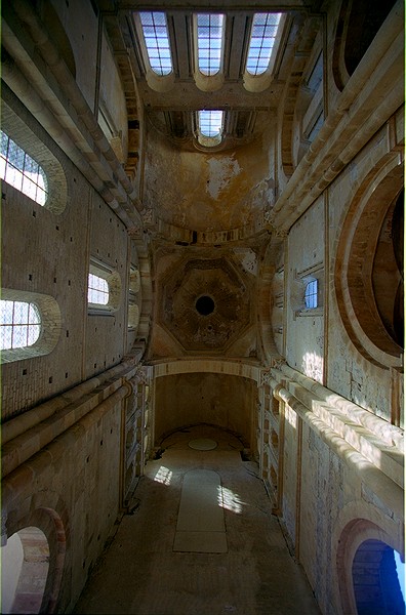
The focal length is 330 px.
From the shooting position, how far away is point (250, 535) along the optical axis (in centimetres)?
780

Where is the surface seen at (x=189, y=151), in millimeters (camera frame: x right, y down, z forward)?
(-515, -5817, 12180)

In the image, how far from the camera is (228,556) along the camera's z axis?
7.09 metres

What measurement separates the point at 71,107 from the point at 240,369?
9656 millimetres

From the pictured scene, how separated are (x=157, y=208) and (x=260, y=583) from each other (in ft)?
34.1

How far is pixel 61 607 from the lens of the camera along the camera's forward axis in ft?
7.28

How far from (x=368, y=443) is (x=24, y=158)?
19.5ft

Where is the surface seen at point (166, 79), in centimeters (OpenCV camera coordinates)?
(-101, -632, 907)

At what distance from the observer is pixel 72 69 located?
529cm

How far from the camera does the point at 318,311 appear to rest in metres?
6.94

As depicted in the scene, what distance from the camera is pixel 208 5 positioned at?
21.9 feet

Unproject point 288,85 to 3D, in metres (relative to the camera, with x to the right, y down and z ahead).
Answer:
(2.28, -5.91, 8.72)

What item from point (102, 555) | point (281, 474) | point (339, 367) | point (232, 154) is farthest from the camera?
point (232, 154)

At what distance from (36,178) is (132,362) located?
6.00m

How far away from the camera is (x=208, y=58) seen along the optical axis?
881cm

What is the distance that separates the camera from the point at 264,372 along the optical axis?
10258 millimetres

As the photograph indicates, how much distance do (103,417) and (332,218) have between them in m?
6.11

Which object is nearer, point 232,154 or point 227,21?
point 227,21

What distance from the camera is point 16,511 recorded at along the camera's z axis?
3.68 meters

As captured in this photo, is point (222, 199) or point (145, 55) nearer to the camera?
point (145, 55)

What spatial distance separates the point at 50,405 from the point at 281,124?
919cm

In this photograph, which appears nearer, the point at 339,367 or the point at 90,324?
the point at 339,367

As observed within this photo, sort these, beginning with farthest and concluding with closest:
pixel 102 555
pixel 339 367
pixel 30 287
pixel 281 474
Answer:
pixel 281 474
pixel 102 555
pixel 339 367
pixel 30 287
